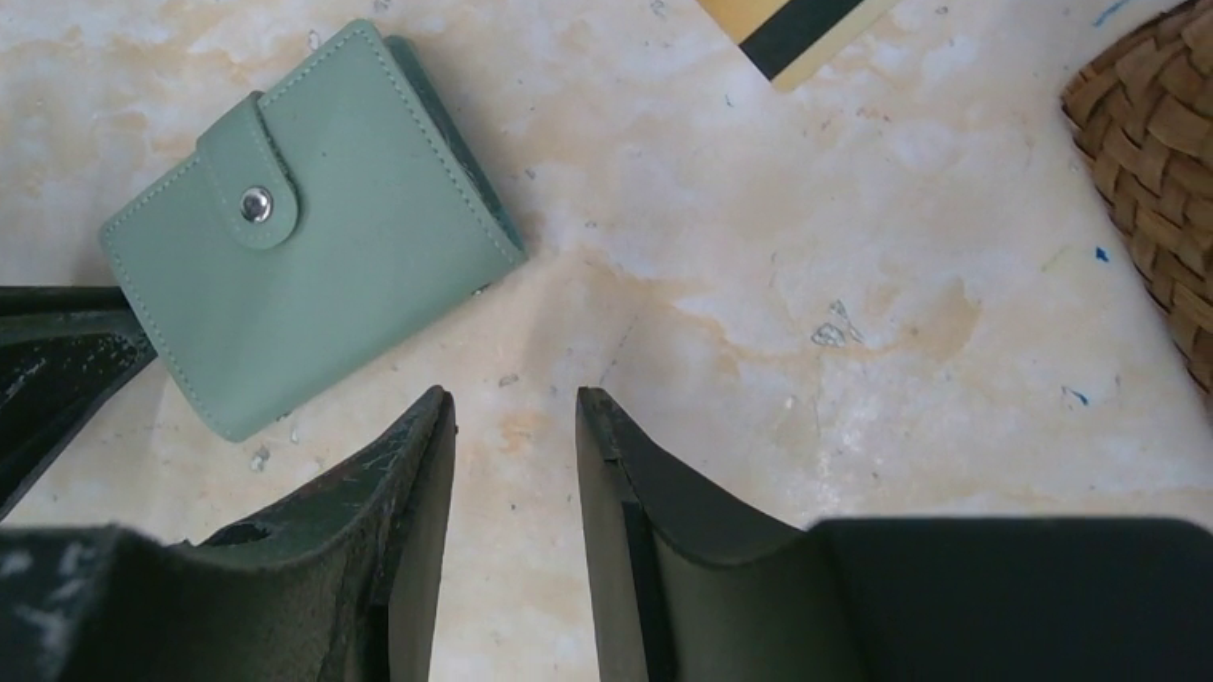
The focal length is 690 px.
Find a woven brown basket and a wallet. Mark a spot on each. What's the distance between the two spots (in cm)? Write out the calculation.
Woven brown basket: at (1140, 95), depth: about 13.6 cm
Wallet: at (325, 227), depth: about 18.6 cm
Gap across the image: about 17.8 cm
Depth gap = 18.6 - 13.6 = 5.0 cm
Distance = sqrt(gap across the image^2 + depth gap^2) = sqrt(17.8^2 + 5.0^2) = 18.5 cm
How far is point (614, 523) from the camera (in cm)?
8.8
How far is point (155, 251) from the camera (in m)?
0.199
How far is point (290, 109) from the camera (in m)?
0.185
